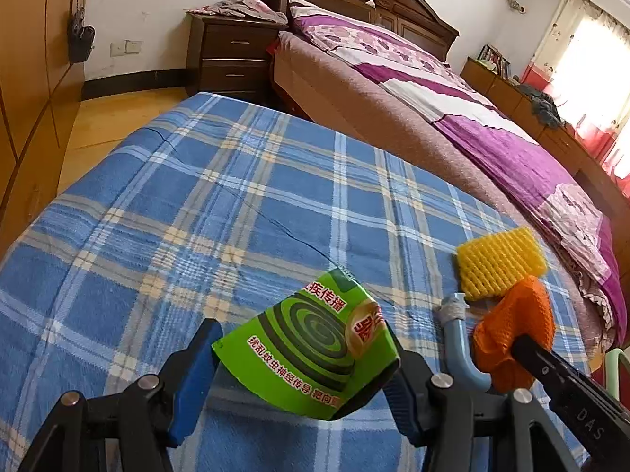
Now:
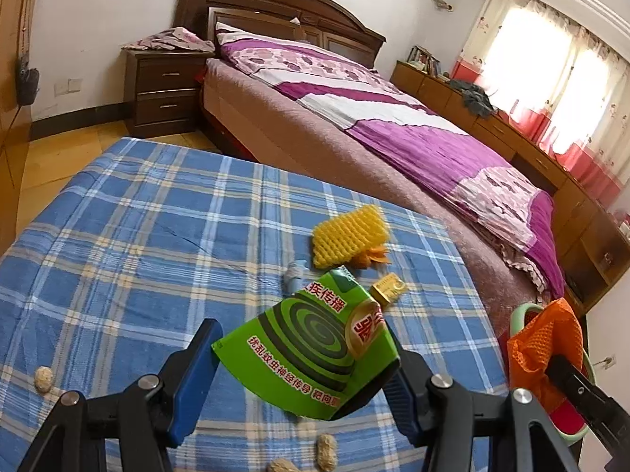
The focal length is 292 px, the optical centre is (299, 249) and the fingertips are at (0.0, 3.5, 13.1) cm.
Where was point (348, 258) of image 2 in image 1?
[502, 292]
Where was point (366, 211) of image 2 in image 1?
[521, 233]
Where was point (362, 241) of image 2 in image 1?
[521, 272]
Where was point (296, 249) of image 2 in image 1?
[441, 271]
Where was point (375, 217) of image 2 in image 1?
[532, 244]
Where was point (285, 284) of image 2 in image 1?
[441, 323]
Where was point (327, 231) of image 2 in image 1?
[478, 254]
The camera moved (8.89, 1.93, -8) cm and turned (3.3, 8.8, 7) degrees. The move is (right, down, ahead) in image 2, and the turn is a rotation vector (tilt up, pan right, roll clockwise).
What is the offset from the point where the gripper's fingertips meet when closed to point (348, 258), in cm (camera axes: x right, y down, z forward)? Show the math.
Same point in image 1: (502, 292)
Lens distortion: too large to triangulate
Depth: about 29.5 cm
Right of the camera = (x - centre x) * depth / focal length = (348 - 299) * 29.5 / 292 = 5.0 cm
Down from the camera = (y - centre y) * depth / focal length = (258 - 249) * 29.5 / 292 = 0.9 cm
Offset = (right, down, depth) - fingertips = (5.0, 0.9, 29.5) - (0.0, 3.5, 13.1) = (5.0, -2.6, 16.4) cm
If I closed now, would that point be between the fingertips? no
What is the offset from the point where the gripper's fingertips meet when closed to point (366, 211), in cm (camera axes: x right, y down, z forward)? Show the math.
Same point in image 1: (521, 233)
Lens distortion: too large to triangulate
Depth: about 30.9 cm
Right of the camera: about 7.3 cm
Down from the camera: about -4.2 cm
Offset = (right, down, depth) - fingertips = (7.3, -4.2, 30.9) - (0.0, 3.5, 13.1) = (7.3, -7.7, 17.8) cm
If I closed now, would that point be between the fingertips? no
